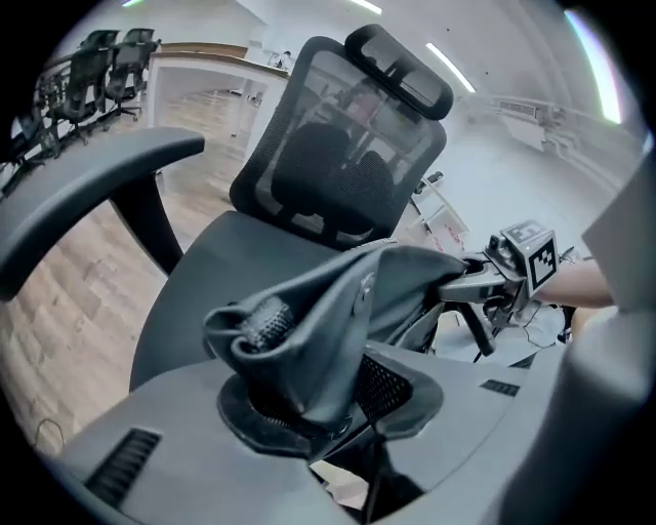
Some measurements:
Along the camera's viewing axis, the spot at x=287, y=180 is 345 mm out.
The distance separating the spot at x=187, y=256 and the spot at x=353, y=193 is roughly 402 mm.
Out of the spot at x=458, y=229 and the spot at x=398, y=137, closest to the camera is the spot at x=398, y=137.
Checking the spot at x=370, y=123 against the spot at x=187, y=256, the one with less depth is the spot at x=187, y=256.
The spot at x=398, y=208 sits 447 mm from the camera.
